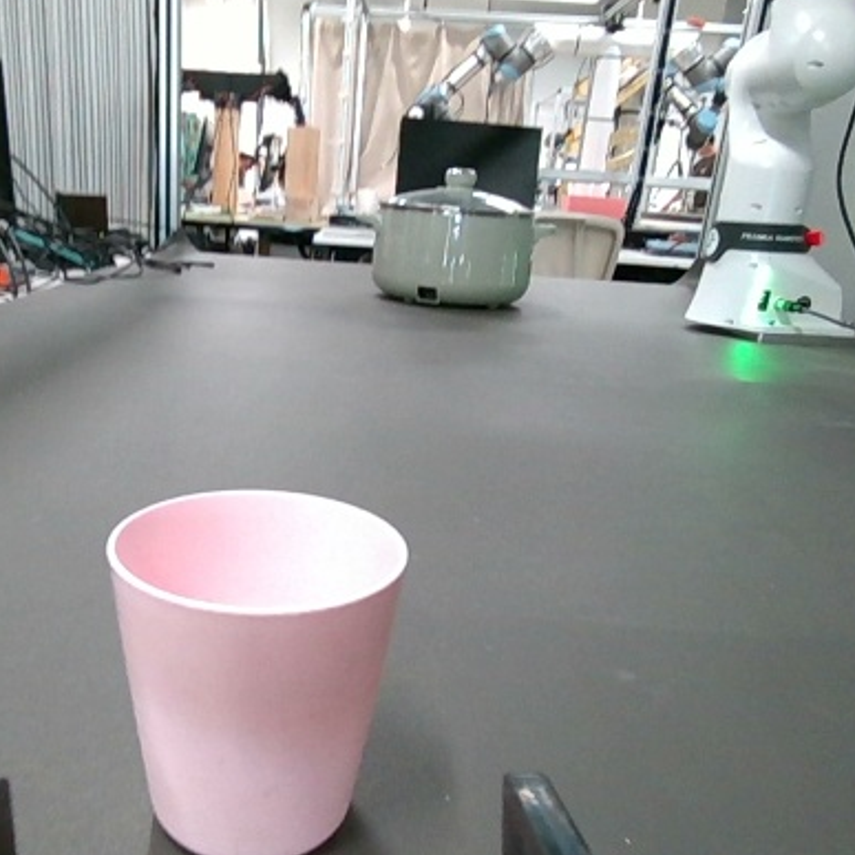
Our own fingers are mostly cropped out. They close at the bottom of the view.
- How far do the fingertips need to slide left or right to match up with the pink cup? Roughly is fine. Write numbers in words.
- Right by four millimetres.
- Suppose you drive the end effector forward by 20 millimetres. Would you still come up short of the pink cup?
- Yes.
- Relative to the claw's center line in the wrist camera, how far up or down is the pink cup? Roughly is fine. Write numbers in words.
- Up by nine millimetres.
